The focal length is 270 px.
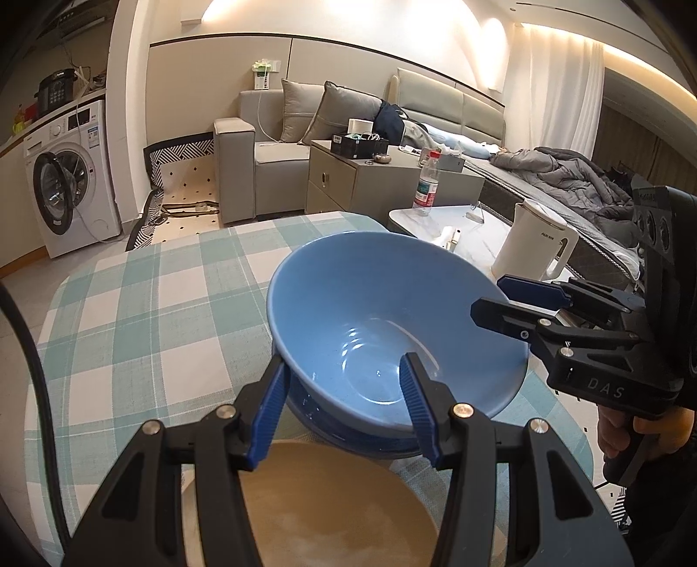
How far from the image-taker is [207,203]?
152.0 cm

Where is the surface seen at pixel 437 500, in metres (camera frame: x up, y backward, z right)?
(-0.193, -0.178, 0.083)

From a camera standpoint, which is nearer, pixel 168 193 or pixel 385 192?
pixel 385 192

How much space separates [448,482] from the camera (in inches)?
7.55

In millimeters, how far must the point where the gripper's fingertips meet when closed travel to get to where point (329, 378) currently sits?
44

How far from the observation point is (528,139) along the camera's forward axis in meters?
2.334

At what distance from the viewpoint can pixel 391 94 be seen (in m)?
1.830

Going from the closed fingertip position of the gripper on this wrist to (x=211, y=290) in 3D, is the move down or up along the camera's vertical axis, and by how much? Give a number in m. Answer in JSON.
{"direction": "up", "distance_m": 0.033}

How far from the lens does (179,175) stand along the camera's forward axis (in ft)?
5.172

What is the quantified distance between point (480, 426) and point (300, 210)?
5.112 feet

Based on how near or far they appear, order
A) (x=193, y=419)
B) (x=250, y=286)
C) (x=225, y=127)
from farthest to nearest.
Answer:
(x=225, y=127) > (x=250, y=286) > (x=193, y=419)

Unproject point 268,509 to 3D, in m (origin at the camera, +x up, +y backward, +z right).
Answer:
(-0.179, -0.156, -0.063)

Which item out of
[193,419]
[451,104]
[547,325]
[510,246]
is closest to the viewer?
[547,325]

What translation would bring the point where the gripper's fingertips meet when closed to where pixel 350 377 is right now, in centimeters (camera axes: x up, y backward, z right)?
(-2.6, -4.6, 0.3)

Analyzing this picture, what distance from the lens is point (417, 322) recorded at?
0.717 feet

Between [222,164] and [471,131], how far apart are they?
2623 mm

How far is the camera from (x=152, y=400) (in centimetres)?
20.8

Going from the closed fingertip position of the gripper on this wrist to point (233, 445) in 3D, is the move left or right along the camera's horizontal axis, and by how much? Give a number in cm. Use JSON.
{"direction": "left", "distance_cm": 3.3}

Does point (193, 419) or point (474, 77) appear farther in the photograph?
point (474, 77)

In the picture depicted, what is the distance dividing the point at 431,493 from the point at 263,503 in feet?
0.486

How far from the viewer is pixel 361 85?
5.683 ft

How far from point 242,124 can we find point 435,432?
1563mm

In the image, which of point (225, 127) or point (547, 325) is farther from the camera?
point (225, 127)

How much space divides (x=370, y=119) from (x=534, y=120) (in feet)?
7.746

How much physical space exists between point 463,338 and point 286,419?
0.176m

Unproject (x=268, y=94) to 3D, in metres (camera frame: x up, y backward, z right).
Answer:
(1.318, -1.398, -0.525)

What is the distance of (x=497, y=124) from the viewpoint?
247.7 centimetres
